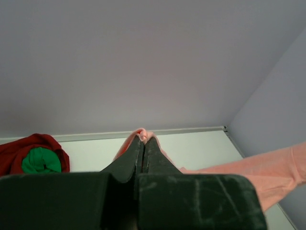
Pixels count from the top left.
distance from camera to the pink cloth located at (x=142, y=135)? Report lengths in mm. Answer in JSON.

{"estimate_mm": 136}

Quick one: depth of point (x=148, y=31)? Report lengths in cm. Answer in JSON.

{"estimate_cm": 55.8}

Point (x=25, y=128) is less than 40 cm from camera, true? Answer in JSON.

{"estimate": false}

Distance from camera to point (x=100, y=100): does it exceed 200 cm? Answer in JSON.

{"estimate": false}

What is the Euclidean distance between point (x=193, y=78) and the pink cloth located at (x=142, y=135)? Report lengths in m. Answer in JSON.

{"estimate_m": 0.664}

